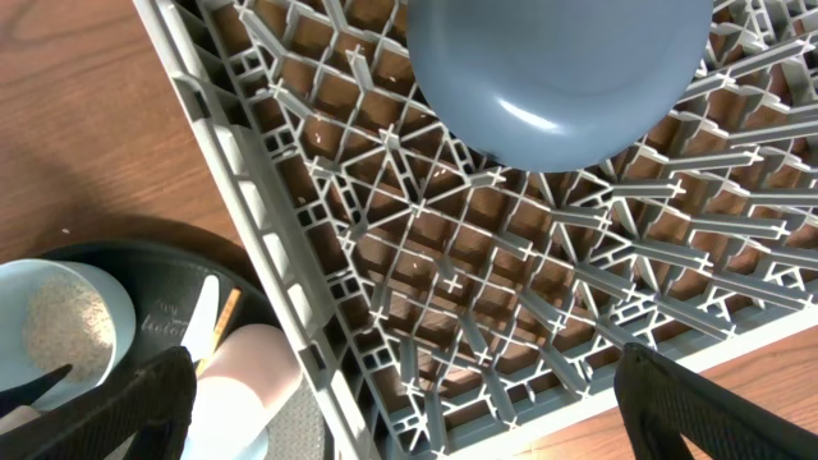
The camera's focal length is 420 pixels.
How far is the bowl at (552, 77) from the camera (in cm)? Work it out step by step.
Real size ≈ 16.5 cm
Edge pixels: (419, 86), (685, 86)
Size in pixels = 685 - 419 = 266 px
Distance from the camera = focal length · real size / size in pixels = 420 · 16.5 / 266 = 26.1 cm
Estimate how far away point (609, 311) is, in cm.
35.5
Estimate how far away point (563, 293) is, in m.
0.365
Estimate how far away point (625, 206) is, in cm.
34.6
